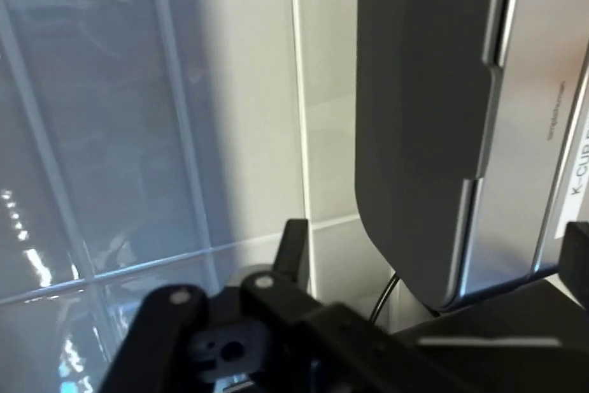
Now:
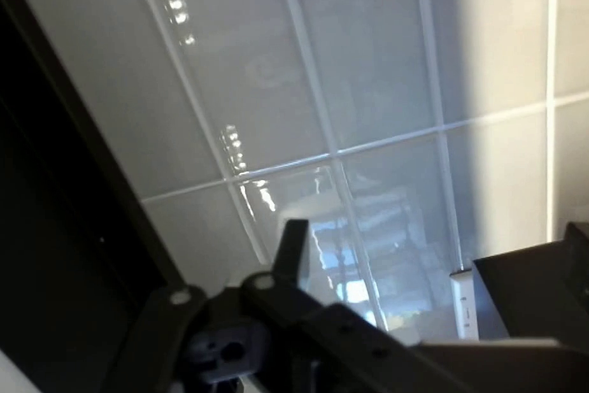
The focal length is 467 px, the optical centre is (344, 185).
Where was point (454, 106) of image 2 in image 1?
[220, 231]
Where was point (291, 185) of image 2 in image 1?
[36, 315]
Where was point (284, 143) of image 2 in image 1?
[26, 271]
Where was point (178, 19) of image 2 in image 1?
out of view
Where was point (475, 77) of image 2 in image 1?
[240, 205]
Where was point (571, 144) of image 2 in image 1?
[329, 261]
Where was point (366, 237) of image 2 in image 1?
hidden
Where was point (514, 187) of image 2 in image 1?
hidden
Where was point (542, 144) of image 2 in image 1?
hidden
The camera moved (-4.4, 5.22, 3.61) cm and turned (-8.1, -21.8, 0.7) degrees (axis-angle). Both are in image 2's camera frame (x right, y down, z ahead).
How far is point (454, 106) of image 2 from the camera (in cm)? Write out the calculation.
Match in image 1: (220, 231)
Lens distortion: small
Without the rotation = (220, 231) rotated by (8.1, 21.8, -0.7) degrees = (401, 164)
Shift in y = 164 − 106 = 58 px
Pixels from centre = 164 − 185 = -21 px
Depth = (focal length × move down − pixels from centre × move ahead) ÷ shift = (467 × 5.22 − (-21) × 3.61) ÷ 58 = (2437.74 − (-75.81)) ÷ 58 = 2513.55 ÷ 58 = 43.3 cm
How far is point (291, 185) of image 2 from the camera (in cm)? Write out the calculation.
Match in image 1: (36, 315)
Lens distortion: small
Without the rotation = (36, 315) rotated by (8.1, 21.8, -0.7) degrees = (254, 234)
Shift in y = 234 − 185 = 49 px
Pixels from centre = 234 − 185 = 49 px
Depth = (focal length × move down − pixels from centre × move ahead) ÷ shift = (467 × 5.22 − 49 × 3.61) ÷ 49 = (2437.74 − 176.89) ÷ 49 = 2260.85 ÷ 49 = 46.1 cm
